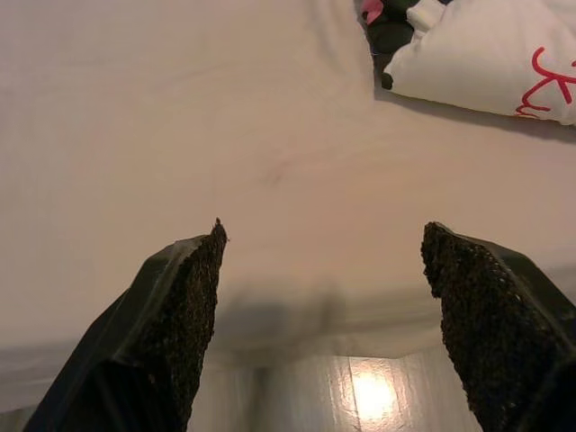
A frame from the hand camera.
Given the surface at column 521, row 112 and the surface at column 70, row 112, return the one farther from the camera.
A. the surface at column 70, row 112 B. the surface at column 521, row 112
A
Looking at this photo, is the surface at column 249, row 30 or the surface at column 359, row 172 farther from where the picture was taken?
A. the surface at column 249, row 30 B. the surface at column 359, row 172
A
Between the surface at column 70, row 112 and the surface at column 521, row 112, what's the distance?
A. 16 inches B. 10 inches C. 45 inches D. 27 inches
A
I want to know how far the surface at column 502, row 283 is from the camera. Measure in inches. Roughly is fine.
3 inches
Checking: how far is the surface at column 502, row 283 from the surface at column 174, row 401?
A. 5 inches B. 3 inches
B
Figure out whether the surface at column 374, row 73 or the surface at column 174, row 401 is nearer the camera.
A. the surface at column 174, row 401 B. the surface at column 374, row 73
A
